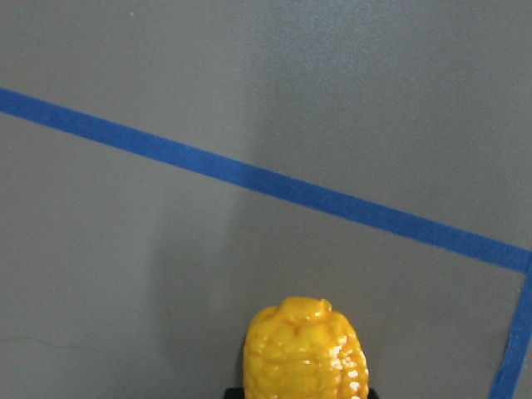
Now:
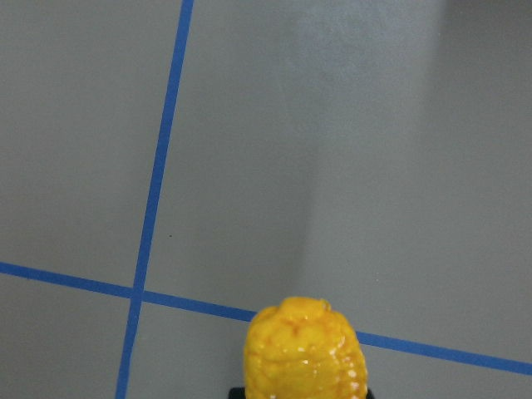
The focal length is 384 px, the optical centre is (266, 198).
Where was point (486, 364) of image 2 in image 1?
[324, 208]
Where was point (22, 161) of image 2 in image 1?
out of view
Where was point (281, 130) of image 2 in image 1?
out of view
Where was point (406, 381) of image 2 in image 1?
[165, 225]
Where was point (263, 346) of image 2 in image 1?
moved
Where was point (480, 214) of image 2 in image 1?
out of view
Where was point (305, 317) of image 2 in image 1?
moved
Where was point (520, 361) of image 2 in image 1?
[390, 209]
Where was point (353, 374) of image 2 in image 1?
moved
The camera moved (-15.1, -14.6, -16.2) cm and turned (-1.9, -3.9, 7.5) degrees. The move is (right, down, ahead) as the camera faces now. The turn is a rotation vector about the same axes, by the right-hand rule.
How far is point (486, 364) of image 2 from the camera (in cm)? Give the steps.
Same point in image 1: (324, 208)
Lens distortion: small
With the camera's turn undone = (324, 208) rotated by (1.9, 3.9, -7.5) degrees = (351, 186)
Shift in y = 186 − 364 = -178 px
Pixels from centre = 186 − 198 = -12 px
Depth = (focal length × move down − pixels from centre × move ahead) / shift = (384 × (-14.6) − (-12) × (-16.2)) / (-178) = (-5606.4 − 194.4) / (-178) = -5800.8 / (-178) = 32.6 cm
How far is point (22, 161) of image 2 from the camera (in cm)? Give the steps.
Same point in image 1: out of view, so can't triangulate
Depth ≈ 34.7 cm
